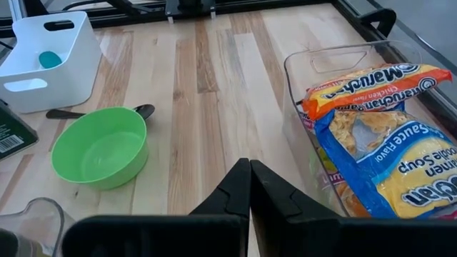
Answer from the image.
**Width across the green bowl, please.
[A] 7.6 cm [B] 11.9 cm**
[B] 11.9 cm

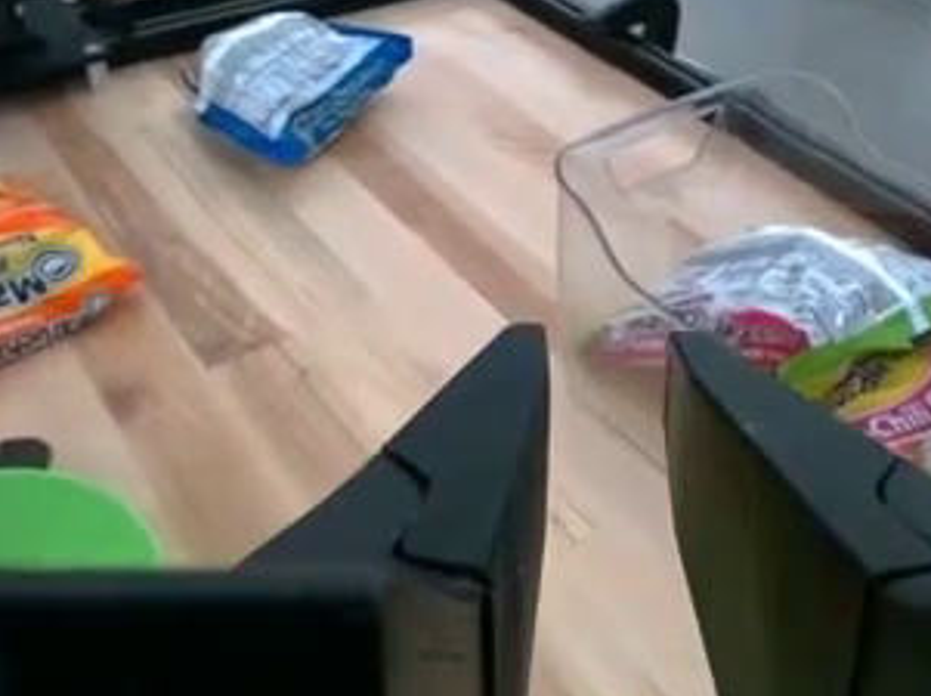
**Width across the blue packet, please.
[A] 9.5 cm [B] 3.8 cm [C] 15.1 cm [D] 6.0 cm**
[A] 9.5 cm

